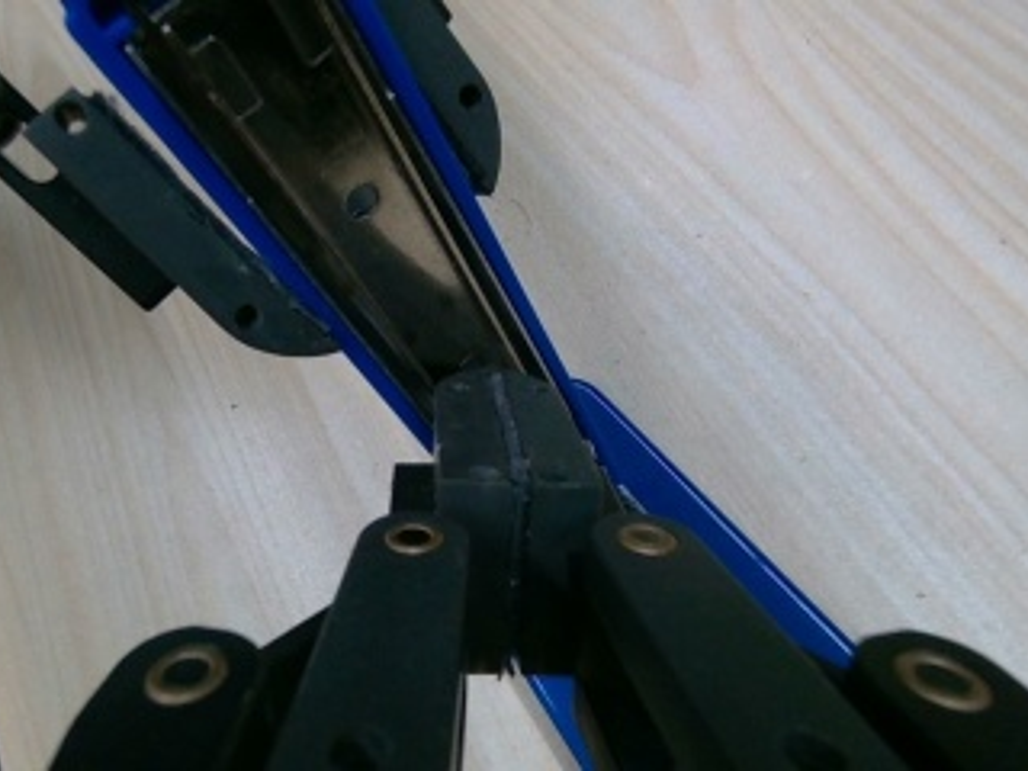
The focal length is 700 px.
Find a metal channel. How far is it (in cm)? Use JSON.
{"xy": [261, 72], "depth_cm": 7.3}
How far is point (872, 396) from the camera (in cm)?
15.3
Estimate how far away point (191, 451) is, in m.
0.183
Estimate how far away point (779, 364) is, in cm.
16.0
